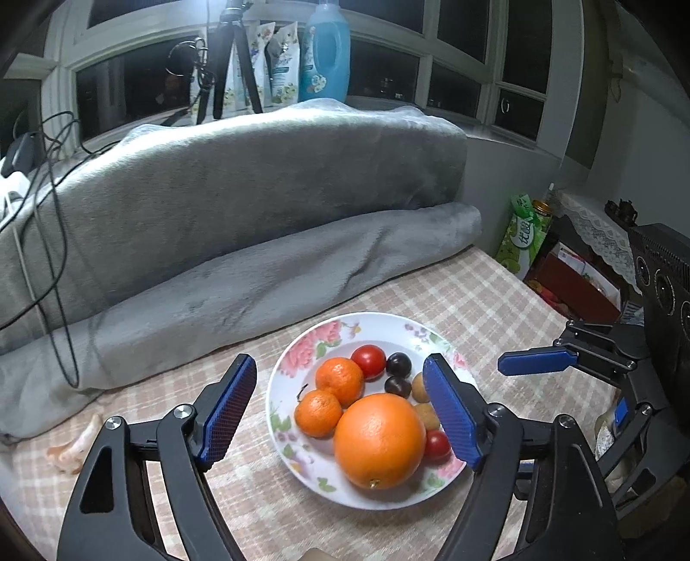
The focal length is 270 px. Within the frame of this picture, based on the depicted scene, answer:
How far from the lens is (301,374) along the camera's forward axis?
21.8 cm

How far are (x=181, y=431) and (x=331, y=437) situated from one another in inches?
6.13

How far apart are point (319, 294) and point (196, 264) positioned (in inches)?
5.36

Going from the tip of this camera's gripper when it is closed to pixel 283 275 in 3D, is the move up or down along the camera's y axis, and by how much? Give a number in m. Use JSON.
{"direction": "up", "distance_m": 0.047}

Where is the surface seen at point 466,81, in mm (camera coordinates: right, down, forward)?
(809, -1310, 1170)

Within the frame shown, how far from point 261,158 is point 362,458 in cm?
25.0

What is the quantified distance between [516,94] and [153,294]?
85.16 inches

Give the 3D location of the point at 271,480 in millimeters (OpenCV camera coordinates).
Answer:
(-55, 154, 165)

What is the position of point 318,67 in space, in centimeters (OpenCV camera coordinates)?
(-4.9, -49.1, 44.3)

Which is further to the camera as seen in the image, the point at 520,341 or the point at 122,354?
the point at 520,341

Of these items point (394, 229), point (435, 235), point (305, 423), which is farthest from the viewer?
point (435, 235)

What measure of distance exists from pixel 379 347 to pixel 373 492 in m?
0.13

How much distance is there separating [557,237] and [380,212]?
0.79 metres

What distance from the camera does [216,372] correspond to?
23.3 cm

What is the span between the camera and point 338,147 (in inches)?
9.92

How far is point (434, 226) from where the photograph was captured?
1.195 feet

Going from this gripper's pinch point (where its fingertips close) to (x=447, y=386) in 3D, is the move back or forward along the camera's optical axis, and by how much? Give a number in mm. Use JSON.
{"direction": "back", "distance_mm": 42}

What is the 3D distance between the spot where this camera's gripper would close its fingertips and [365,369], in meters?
0.10

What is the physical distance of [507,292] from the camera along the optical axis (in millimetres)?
350

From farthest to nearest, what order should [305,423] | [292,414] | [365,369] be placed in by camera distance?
[365,369] → [292,414] → [305,423]

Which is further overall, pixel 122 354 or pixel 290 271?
pixel 290 271

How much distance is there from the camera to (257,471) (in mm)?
169

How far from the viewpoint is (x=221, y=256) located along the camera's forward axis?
0.808 feet

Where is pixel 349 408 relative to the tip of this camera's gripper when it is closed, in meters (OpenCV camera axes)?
(0.007, 0.049, 0.038)

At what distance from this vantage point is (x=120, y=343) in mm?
179

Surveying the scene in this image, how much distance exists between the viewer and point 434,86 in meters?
1.09

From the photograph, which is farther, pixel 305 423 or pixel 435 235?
pixel 435 235
